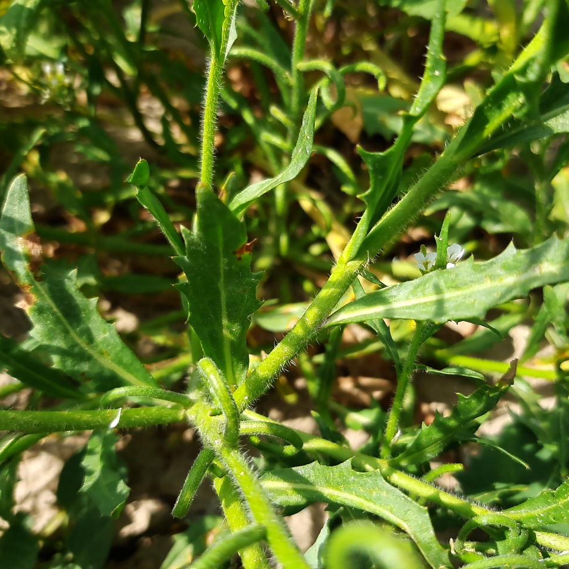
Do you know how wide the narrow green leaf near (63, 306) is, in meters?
0.013 m.
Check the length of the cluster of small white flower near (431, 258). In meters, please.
0.011 m.
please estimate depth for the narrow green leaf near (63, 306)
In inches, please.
6.3 in.
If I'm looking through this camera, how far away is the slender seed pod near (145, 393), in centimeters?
14.3 cm.
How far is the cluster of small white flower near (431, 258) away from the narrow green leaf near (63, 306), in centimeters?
7.8 cm.
